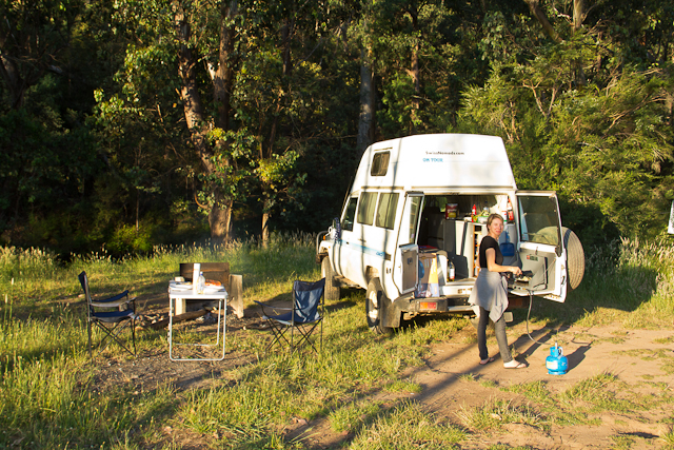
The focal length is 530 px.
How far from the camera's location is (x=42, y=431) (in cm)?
421

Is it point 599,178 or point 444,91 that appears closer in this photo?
point 599,178

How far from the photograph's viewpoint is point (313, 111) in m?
19.1

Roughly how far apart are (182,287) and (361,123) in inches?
699

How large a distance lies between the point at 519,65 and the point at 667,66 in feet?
12.3

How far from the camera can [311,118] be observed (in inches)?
882

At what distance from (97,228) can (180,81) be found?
38.4 ft

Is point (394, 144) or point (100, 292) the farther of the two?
point (100, 292)

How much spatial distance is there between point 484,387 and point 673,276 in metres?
6.48

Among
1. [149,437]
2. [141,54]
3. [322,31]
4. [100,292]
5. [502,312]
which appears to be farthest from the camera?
[322,31]

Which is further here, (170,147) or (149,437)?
(170,147)

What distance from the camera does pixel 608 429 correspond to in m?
4.57

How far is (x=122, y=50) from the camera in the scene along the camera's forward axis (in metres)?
20.1

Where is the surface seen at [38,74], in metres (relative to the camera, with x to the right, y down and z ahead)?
(-11.27, -5.68, 19.92)

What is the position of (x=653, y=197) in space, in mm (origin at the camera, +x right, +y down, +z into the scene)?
(7847, -679, 13086)

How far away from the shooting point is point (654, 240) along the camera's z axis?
12273 mm

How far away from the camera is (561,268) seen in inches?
272

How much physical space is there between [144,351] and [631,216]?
36.2 ft

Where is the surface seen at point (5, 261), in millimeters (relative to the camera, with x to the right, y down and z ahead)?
(-7315, 814, 11656)

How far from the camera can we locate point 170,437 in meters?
4.28

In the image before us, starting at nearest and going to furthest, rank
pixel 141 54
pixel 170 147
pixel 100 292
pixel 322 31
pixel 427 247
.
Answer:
pixel 427 247 → pixel 100 292 → pixel 141 54 → pixel 322 31 → pixel 170 147

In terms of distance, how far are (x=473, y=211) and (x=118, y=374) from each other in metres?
5.36

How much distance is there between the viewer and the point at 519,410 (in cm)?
492
